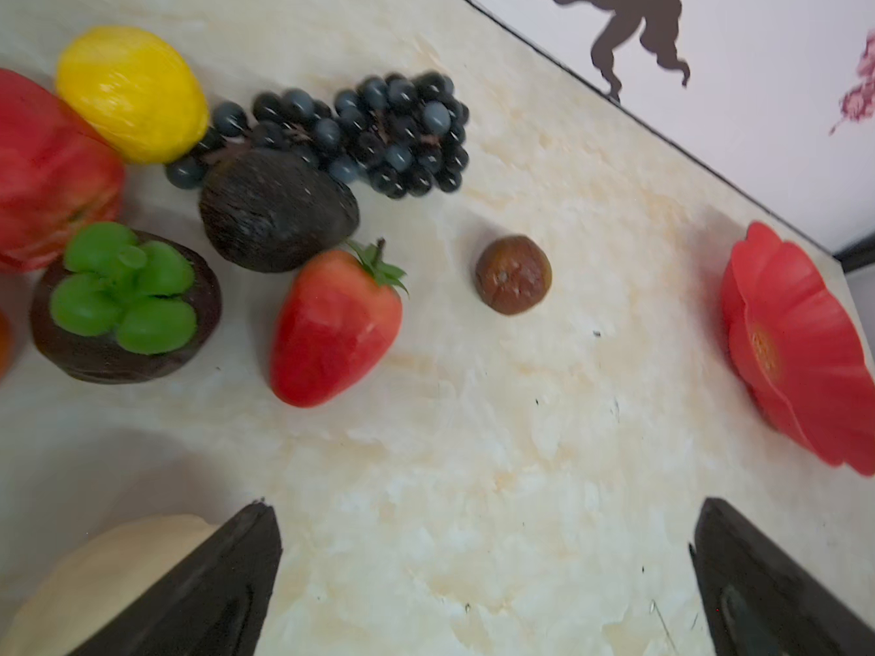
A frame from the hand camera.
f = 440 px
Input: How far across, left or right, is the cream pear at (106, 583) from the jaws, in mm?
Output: left 113 mm
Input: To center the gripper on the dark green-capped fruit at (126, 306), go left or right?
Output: left
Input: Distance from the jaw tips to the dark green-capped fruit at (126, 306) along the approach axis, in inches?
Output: about 2.9 in
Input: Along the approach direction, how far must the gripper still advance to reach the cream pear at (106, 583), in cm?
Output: about 1.7 cm
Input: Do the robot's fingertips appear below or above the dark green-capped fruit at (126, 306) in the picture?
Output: below
